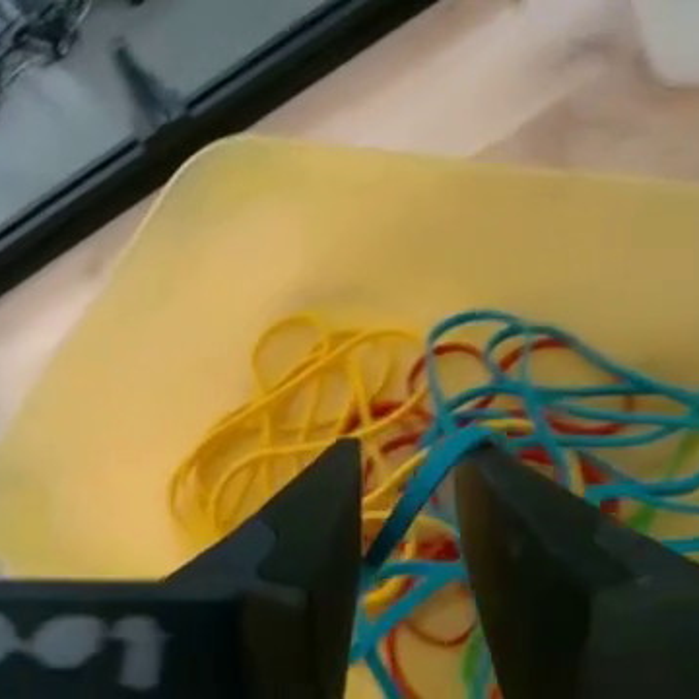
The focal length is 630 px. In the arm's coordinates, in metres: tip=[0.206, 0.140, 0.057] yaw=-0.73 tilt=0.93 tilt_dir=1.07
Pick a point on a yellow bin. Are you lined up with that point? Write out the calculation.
Yellow bin: at (690, 309)
Spot straight below the gripper: (472, 559)
Error right in the picture: about 0.069 m
Error up in the picture: about 0.065 m
Picture right, in the arm's axes = (cos(yaw), sin(yaw)) = (cos(-0.73), sin(-0.73)) = (0.745, -0.667)
Picture up, in the arm's axes = (-sin(yaw), cos(yaw)) = (0.667, 0.745)
Move = error right * picture right + error up * picture up = 0.069 * (0.745, -0.667) + 0.065 * (0.667, 0.745) = (0.095, 0.002) m
New position = tip + move = (0.206, 0.140) + (0.095, 0.002) = (0.301, 0.142) m
Length of the move = sqrt(0.095^2 + 0.002^2) = 0.095 m
Lined up (within 0.02 m)? 0.095 >= 0.02, so no
